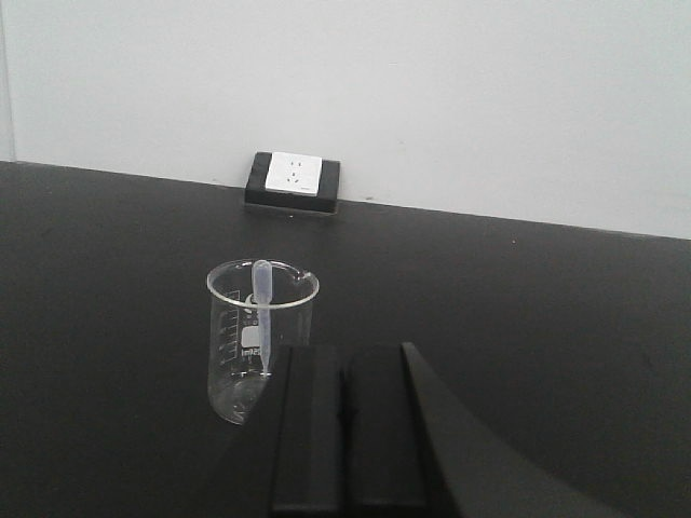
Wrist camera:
The camera sees the socket box seen at (x=293, y=177) at a depth of 0.865 m.
The scene depth at the surface at (x=314, y=290) is 0.363 m.
The straight-line distance between the socket box seen at (x=293, y=177) and the surface at (x=587, y=257) is 0.465 m.
